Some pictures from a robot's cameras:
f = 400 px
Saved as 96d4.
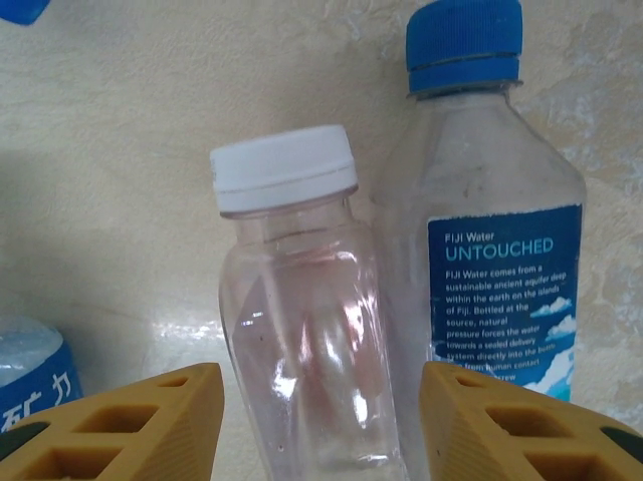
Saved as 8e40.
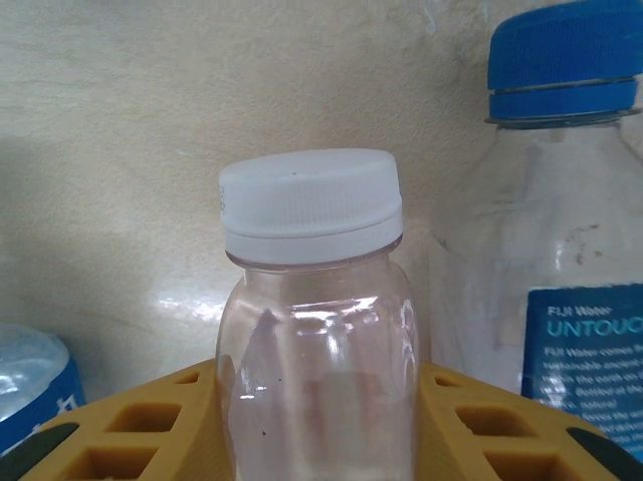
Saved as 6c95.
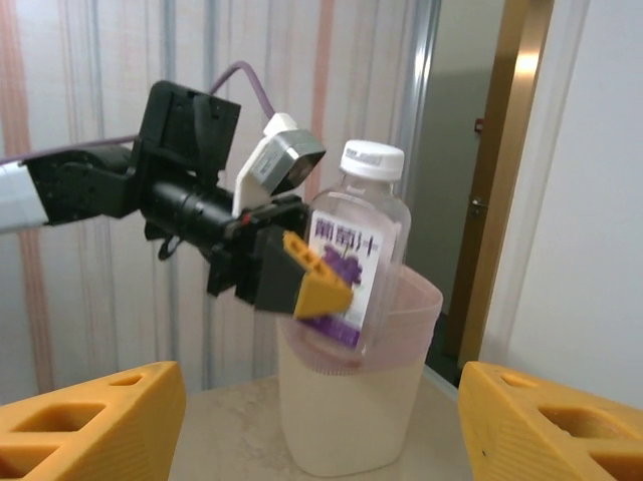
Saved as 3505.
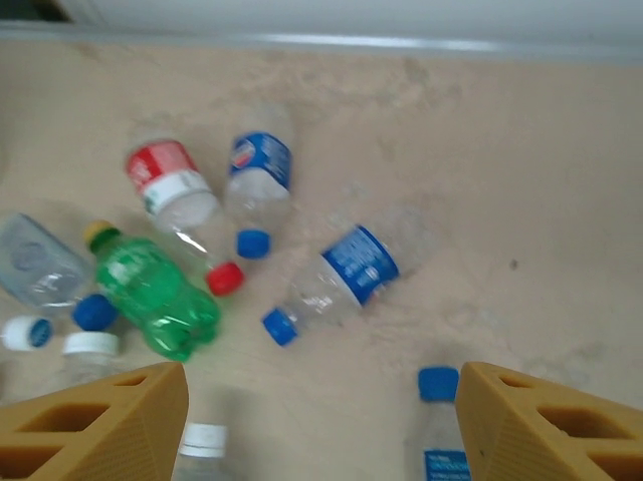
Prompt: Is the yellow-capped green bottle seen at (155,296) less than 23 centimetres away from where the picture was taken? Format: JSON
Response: {"answer": false}

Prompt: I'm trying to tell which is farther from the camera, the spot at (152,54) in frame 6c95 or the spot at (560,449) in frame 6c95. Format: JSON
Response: {"answer": "spot at (152,54) in frame 6c95"}

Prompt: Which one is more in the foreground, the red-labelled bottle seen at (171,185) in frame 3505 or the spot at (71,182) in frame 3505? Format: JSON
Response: {"answer": "red-labelled bottle seen at (171,185) in frame 3505"}

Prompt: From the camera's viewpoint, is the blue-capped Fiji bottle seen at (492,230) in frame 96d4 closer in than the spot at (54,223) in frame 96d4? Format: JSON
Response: {"answer": true}

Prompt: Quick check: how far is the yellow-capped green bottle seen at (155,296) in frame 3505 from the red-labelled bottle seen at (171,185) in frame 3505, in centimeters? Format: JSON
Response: {"answer_cm": 10}

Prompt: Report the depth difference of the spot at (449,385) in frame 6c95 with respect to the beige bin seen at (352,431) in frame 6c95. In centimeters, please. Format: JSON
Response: {"answer_cm": 29}

